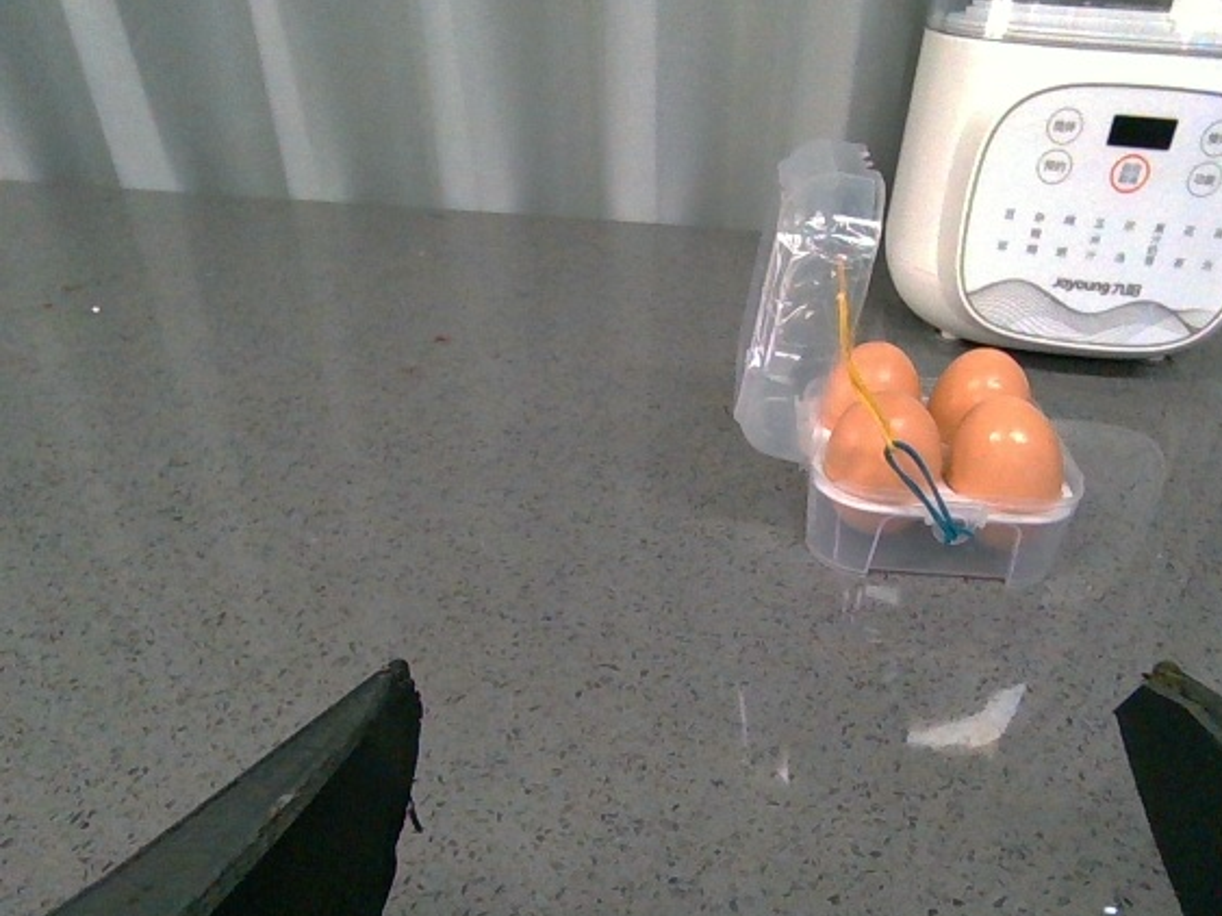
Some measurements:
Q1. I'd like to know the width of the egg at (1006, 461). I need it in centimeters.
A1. 4.0 cm.

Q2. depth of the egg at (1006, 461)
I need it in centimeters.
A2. 30.6 cm.

